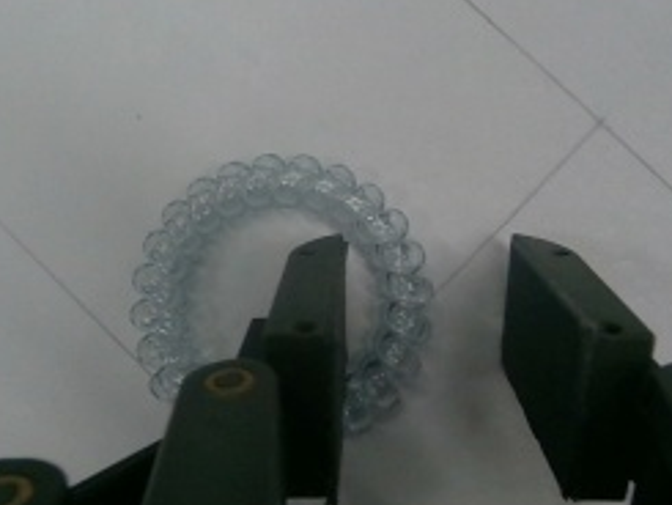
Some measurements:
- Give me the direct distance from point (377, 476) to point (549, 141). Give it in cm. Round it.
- They're about 7cm apart.
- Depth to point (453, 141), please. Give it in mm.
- It's roughly 111mm from the lens.
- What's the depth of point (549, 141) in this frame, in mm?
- The camera is 110mm from point (549, 141).
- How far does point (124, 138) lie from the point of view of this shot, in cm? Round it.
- Roughly 12cm.
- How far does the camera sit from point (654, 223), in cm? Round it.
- Depth: 11cm.
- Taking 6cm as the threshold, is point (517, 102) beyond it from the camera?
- yes
